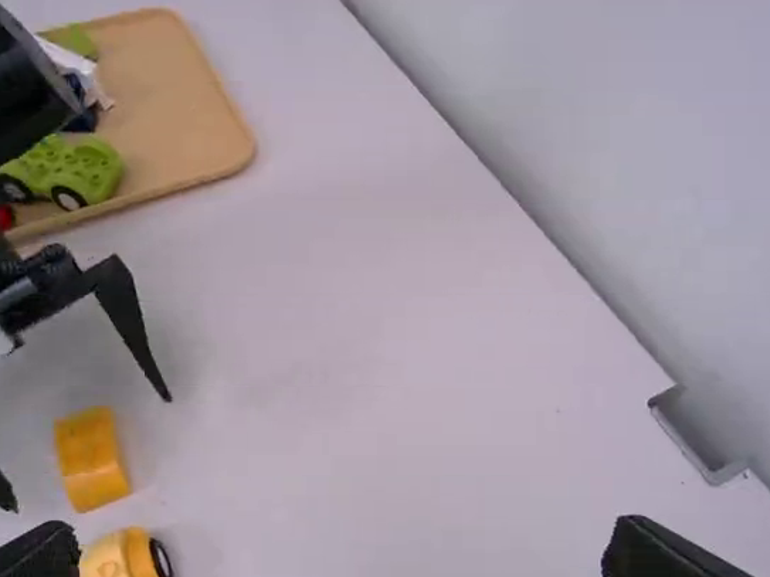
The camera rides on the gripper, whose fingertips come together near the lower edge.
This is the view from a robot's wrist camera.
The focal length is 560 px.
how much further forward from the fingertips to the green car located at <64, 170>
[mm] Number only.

386

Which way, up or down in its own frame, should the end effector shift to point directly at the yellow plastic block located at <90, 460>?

down

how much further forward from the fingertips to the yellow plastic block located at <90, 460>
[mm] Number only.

192

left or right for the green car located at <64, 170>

left

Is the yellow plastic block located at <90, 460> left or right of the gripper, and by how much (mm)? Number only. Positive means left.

149

